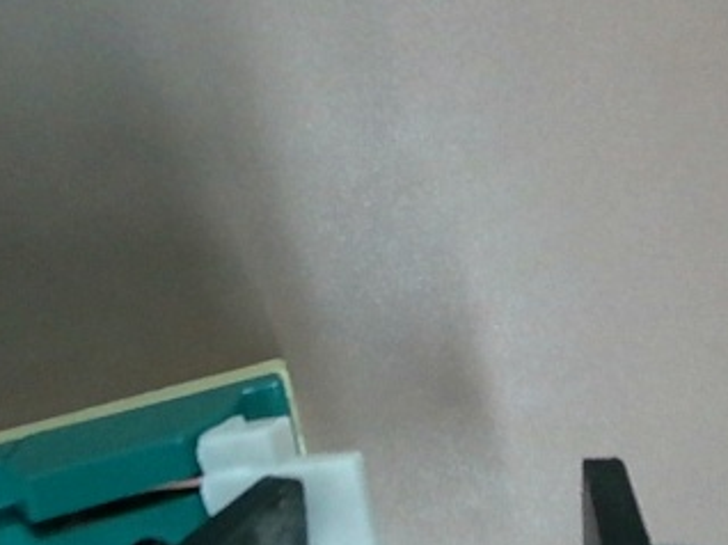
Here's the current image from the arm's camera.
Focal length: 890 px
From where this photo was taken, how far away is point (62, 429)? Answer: Approximately 19.4 centimetres.
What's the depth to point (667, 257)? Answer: 22.2 centimetres or so.
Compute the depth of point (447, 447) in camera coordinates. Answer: Maybe 21.8 centimetres.
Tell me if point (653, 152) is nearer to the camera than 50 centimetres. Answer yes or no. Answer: Yes.
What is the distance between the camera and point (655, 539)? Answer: 22.7 centimetres from the camera.
